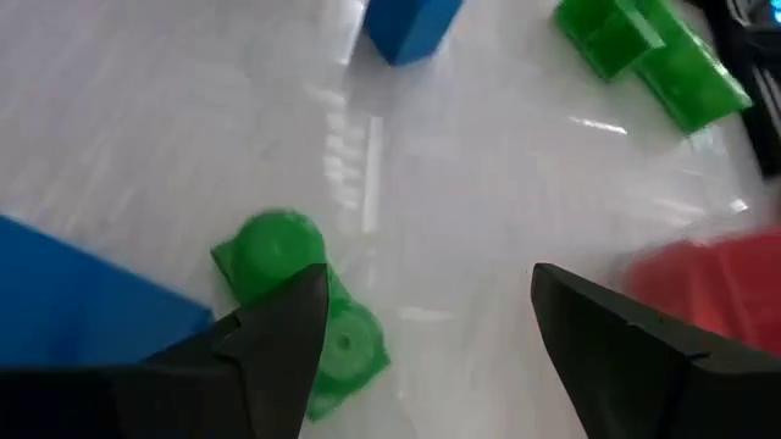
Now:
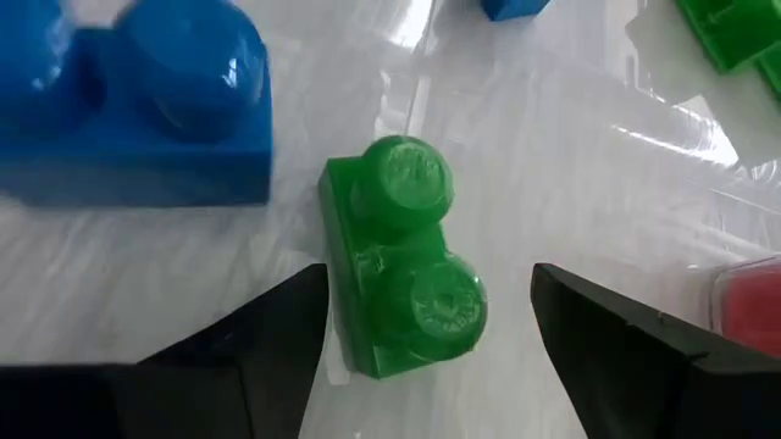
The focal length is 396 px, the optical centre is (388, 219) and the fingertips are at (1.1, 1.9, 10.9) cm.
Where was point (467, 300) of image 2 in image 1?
[365, 338]
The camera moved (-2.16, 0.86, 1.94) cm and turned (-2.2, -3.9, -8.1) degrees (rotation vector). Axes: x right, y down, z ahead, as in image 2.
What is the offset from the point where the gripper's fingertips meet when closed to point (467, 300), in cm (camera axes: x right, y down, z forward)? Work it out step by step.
Match in image 1: (365, 338)
Lens distortion: small
Without the rotation = (365, 338) rotated by (2.2, 3.9, 8.1) degrees = (377, 319)
Parallax in x = 377 − 467 = -90 px
Pixels from centre = 377 − 388 = -11 px
Depth = (focal length × move right − pixels from centre × move ahead) / parallax = (396 × (-2.16) − (-11) × 1.94) / (-90) = (-855.36 − (-21.34)) / (-90) = -834.02 / (-90) = 9.3 cm
Right of the camera = (x − centre x) × depth / focal length = (467 − 388) × 9.3 / 396 = 1.9 cm
Down from the camera = (y − centre y) × depth / focal length = (300 − 219) × 9.3 / 396 = 1.9 cm
From the fingertips = (right, down, depth) − fingertips = (1.9, 1.9, 9.3) − (1.1, 1.9, 10.9) = (0.8, 0.0, -1.6) cm
Between the fingers? yes
